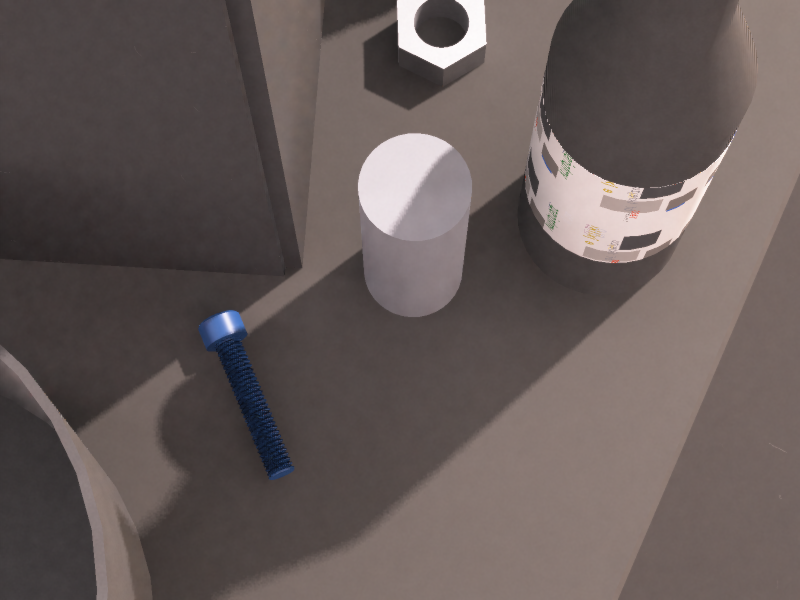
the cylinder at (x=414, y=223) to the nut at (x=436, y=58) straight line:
11.4 cm.
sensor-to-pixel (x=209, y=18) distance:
40.6 cm.
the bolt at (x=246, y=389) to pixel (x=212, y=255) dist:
4.9 cm.
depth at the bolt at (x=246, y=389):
58.9 cm.
